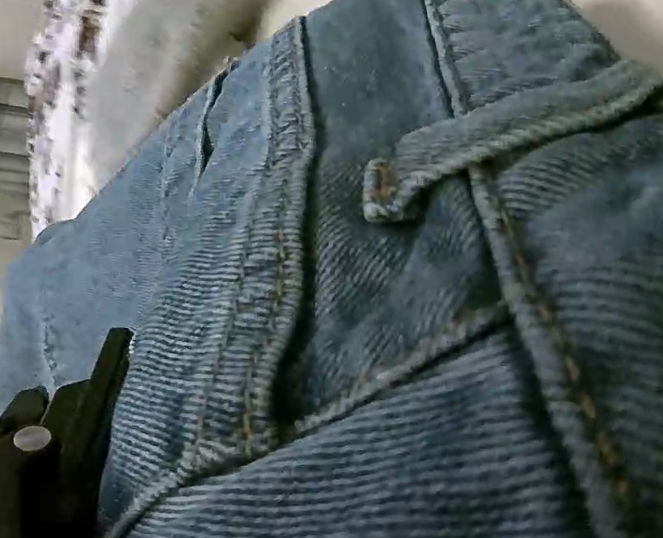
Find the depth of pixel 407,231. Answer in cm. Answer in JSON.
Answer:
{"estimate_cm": 7.8}
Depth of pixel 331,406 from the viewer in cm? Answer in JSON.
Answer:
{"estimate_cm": 6.8}
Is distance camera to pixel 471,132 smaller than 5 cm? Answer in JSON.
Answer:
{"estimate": false}
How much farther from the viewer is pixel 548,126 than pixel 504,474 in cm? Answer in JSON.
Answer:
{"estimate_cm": 2.1}
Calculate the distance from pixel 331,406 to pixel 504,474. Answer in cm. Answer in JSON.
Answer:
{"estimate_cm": 2.6}
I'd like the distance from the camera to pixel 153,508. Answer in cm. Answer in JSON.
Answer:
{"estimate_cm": 6.5}
